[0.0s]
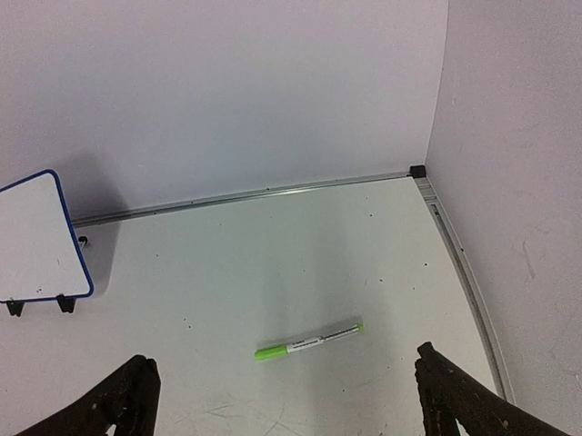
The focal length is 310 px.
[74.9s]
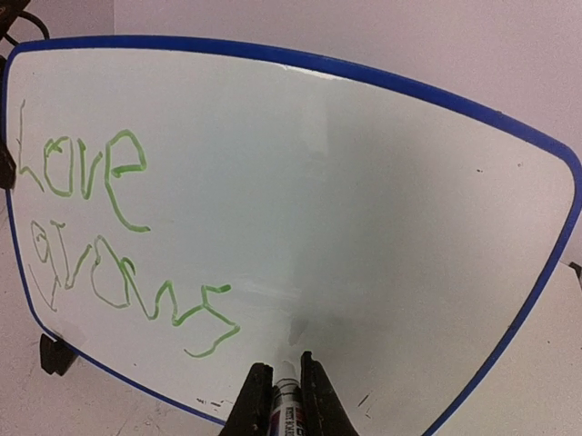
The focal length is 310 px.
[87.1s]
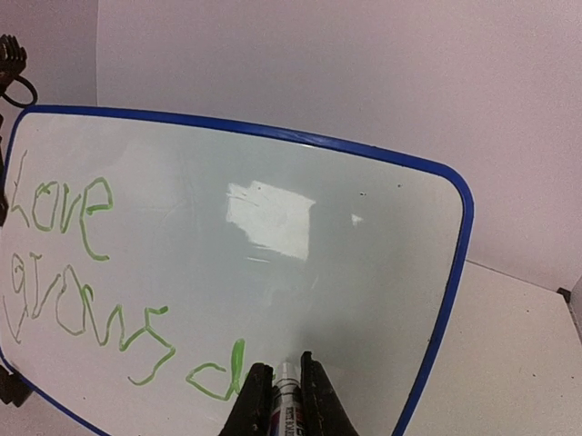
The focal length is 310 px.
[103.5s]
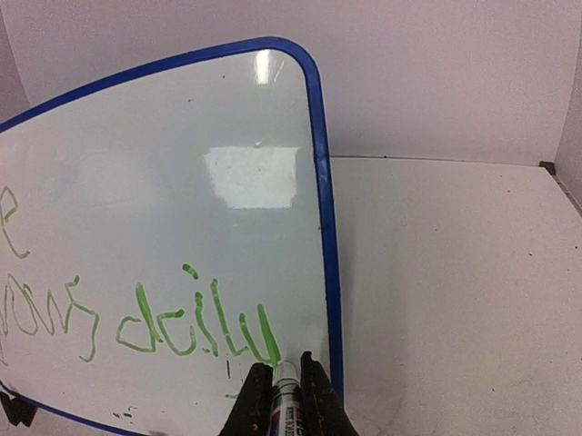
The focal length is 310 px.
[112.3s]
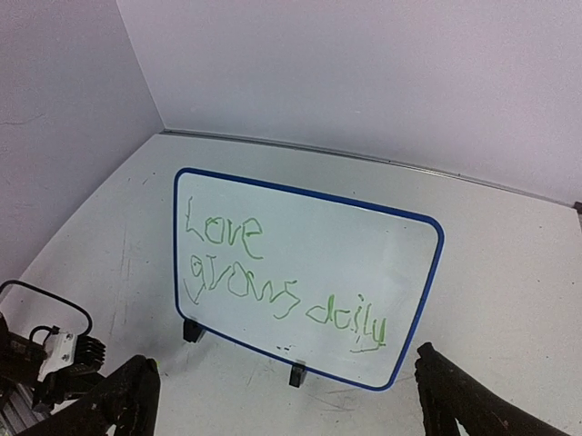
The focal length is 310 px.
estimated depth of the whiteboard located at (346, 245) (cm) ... 29.6
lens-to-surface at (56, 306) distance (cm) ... 48.8
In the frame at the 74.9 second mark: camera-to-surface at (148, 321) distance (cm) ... 17.2
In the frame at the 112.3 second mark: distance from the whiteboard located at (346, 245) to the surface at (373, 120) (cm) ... 40.1
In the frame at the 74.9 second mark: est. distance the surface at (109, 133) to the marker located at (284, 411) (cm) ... 13.8
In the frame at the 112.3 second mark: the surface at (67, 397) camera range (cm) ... 26.2
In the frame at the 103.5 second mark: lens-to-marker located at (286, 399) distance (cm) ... 7.3
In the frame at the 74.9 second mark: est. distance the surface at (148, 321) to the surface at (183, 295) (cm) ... 3.4
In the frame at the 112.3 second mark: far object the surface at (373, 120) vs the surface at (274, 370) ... surface at (373, 120)
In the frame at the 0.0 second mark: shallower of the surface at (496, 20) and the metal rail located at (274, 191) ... surface at (496, 20)
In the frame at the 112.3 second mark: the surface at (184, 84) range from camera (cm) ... 76.7
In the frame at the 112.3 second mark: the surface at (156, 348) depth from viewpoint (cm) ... 41.3
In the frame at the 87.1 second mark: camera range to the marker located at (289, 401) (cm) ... 7.2
